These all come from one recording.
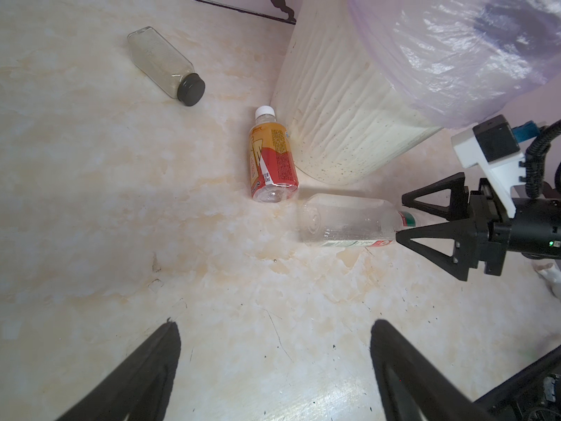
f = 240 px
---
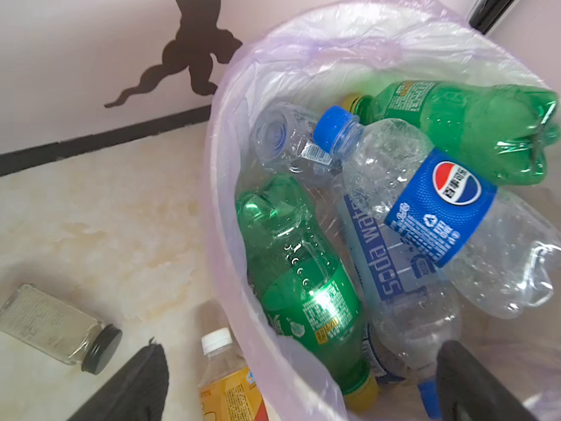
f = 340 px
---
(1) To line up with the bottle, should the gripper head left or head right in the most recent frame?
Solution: right
